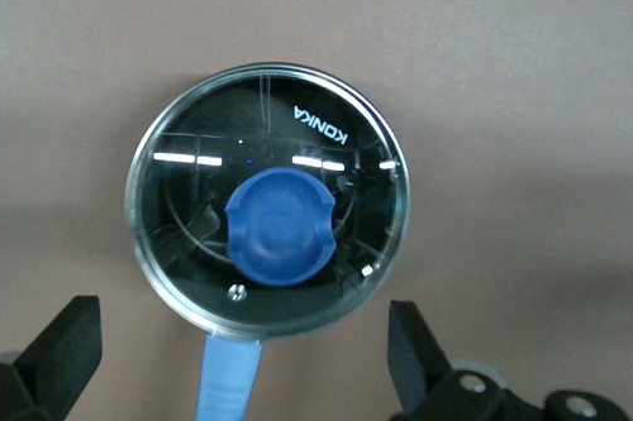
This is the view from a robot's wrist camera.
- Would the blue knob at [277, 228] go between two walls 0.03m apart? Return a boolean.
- False
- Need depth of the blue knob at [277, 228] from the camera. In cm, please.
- The camera is 25.3cm from the blue knob at [277, 228].
